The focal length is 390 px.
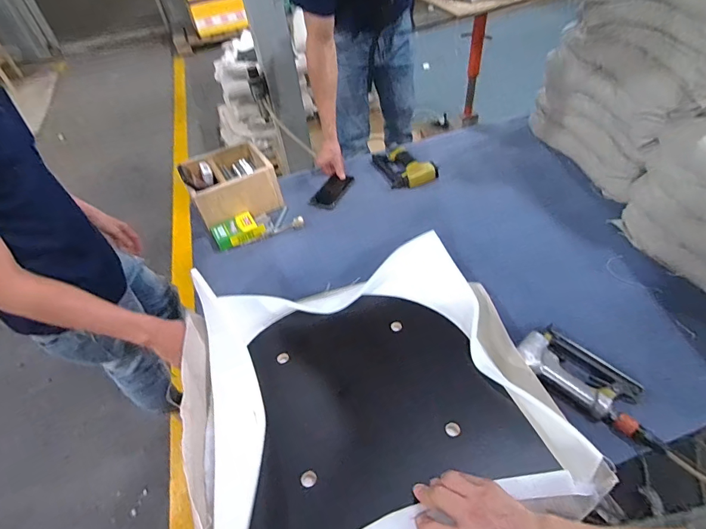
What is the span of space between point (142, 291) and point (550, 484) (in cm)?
112.6

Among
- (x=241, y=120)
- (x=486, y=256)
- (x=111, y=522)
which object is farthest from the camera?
(x=241, y=120)

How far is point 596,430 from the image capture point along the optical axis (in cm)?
65.6

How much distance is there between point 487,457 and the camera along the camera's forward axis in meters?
0.551

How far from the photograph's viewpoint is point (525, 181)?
3.614 feet

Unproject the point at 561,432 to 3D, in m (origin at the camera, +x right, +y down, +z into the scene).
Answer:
(0.300, 0.242, 0.563)

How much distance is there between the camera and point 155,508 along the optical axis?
136.5cm

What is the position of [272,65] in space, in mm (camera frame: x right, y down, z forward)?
(-309, -762, 1497)

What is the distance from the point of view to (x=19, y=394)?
65.45 inches

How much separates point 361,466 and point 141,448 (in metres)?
1.251

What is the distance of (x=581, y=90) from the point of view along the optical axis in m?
1.077

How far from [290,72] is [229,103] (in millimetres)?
903

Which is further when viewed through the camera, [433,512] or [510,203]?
[510,203]

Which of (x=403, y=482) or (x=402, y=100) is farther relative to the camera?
(x=402, y=100)

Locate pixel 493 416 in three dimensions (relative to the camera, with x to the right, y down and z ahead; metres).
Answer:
(0.212, 0.229, 0.591)

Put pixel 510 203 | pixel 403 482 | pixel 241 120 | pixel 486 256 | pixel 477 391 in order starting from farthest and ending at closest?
pixel 241 120 → pixel 510 203 → pixel 486 256 → pixel 477 391 → pixel 403 482

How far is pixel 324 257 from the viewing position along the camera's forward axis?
0.971 metres

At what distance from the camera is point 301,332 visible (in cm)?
76.2

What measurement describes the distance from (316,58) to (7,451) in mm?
1868

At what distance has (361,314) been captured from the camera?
2.593ft

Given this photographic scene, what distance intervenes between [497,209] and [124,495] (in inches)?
62.10

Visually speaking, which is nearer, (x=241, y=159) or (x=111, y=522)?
(x=241, y=159)

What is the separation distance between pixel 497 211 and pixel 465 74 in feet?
4.122
